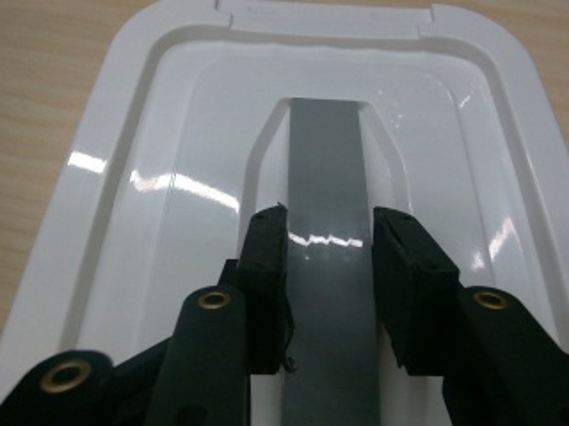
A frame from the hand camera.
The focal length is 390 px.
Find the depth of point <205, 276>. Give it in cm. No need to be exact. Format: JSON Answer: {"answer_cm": 13}
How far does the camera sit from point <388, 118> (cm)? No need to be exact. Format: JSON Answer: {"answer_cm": 16}
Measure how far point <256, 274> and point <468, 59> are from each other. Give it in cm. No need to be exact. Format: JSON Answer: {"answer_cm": 16}
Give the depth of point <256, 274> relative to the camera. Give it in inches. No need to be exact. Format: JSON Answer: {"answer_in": 3}
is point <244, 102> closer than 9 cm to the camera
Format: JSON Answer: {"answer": false}
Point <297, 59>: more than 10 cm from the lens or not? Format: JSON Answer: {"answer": true}
